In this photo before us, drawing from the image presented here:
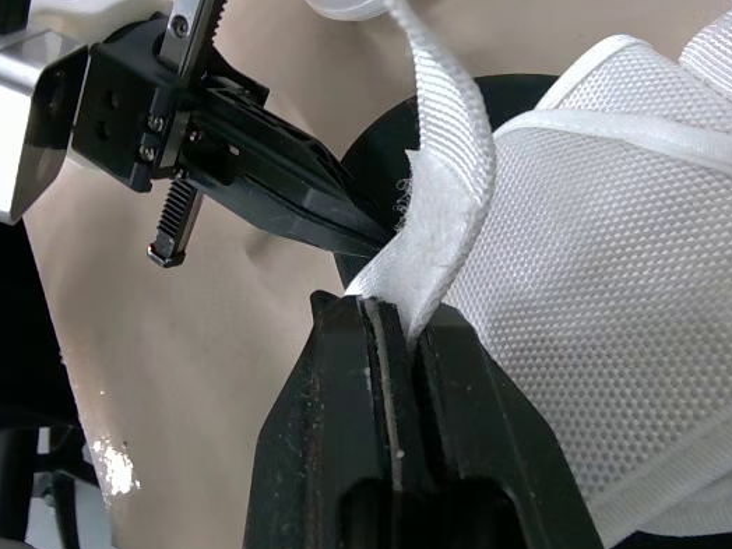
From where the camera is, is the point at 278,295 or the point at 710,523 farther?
the point at 278,295

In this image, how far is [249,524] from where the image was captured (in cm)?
5.6

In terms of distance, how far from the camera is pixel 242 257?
0.226 meters

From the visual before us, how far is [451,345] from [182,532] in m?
0.196

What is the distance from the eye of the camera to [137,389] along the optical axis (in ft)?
0.824

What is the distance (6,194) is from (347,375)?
9.8cm

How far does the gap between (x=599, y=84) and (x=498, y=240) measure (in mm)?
49

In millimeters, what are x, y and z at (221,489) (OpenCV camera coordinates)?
(-57, 85, 213)

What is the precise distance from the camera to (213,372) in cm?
22.6

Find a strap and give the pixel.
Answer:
(454, 116)

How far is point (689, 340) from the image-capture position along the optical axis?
9.4cm

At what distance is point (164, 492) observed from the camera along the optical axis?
23.1 cm

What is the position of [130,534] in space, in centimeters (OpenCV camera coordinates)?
(-10.5, 11.6, 23.7)

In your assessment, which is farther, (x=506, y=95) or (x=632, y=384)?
(x=506, y=95)

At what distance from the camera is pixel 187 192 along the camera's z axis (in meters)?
0.183

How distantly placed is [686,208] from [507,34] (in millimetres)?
101

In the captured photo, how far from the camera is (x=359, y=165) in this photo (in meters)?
0.178
